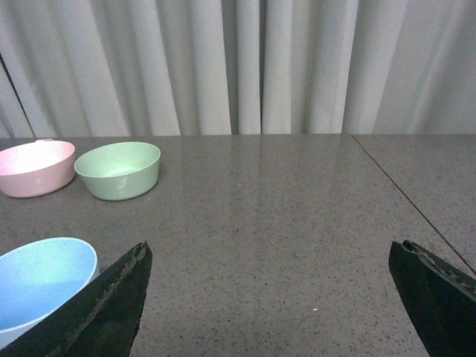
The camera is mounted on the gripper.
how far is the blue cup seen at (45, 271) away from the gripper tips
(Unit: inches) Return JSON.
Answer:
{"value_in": 8.0}
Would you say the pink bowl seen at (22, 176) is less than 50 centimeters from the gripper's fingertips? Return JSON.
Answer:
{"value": true}
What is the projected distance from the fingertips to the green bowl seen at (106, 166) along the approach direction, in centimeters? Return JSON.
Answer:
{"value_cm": 34.0}
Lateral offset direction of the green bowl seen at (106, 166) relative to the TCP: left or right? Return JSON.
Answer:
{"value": "left"}
